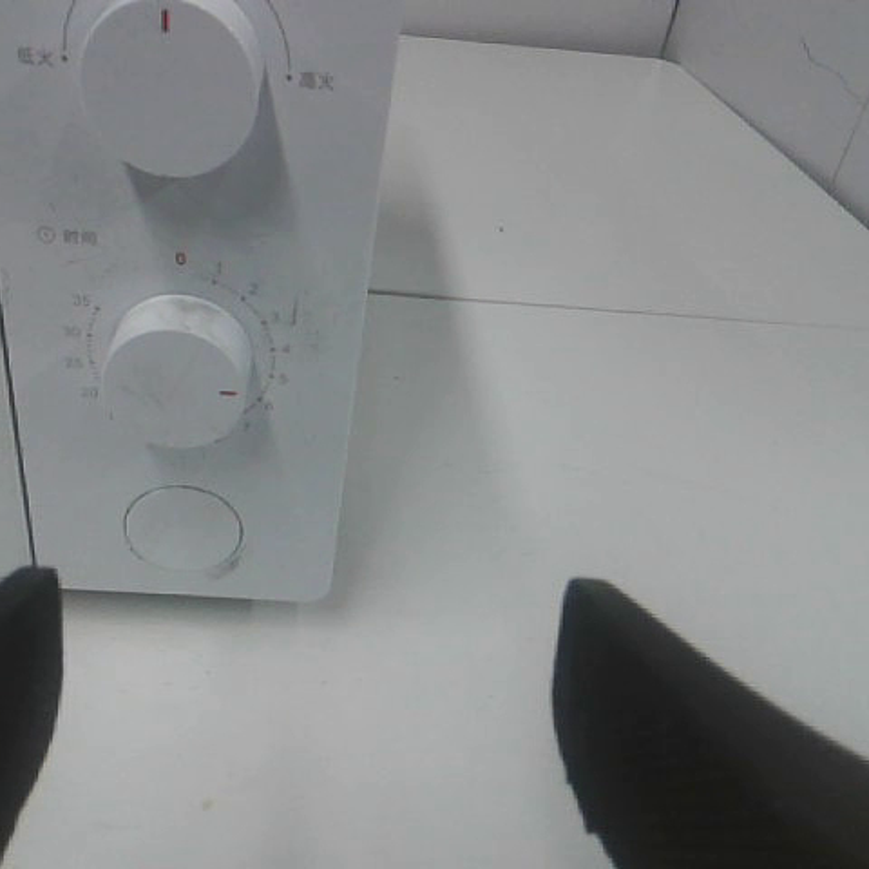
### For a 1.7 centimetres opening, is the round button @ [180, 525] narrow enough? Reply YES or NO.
NO

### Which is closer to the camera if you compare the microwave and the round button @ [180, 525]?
microwave

